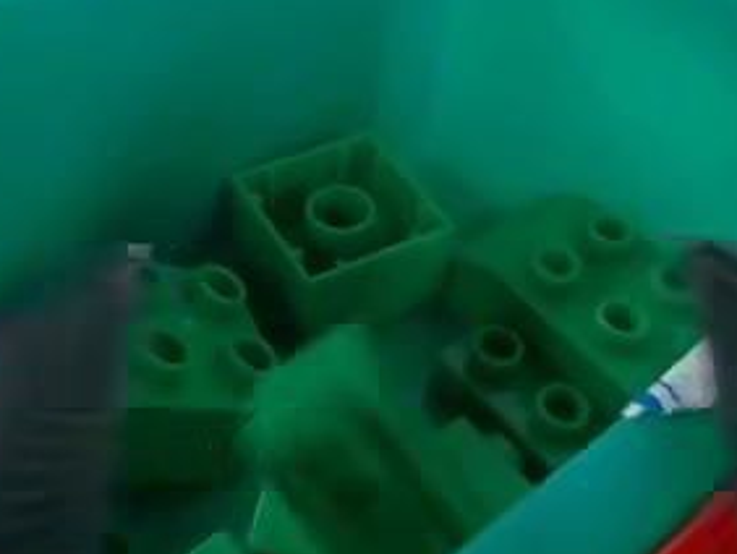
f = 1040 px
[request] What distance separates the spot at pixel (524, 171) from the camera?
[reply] Roughly 21.6 centimeters from the viewpoint.
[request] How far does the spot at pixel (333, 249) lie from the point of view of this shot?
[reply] Maybe 19.6 centimeters.
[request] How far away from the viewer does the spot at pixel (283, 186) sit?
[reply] It's roughly 20.2 centimeters from the lens.
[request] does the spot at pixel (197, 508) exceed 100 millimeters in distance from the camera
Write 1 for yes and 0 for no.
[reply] 1
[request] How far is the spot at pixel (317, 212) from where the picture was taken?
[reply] Around 20.0 centimeters.
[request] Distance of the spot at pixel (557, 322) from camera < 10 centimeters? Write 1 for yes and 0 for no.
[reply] 0
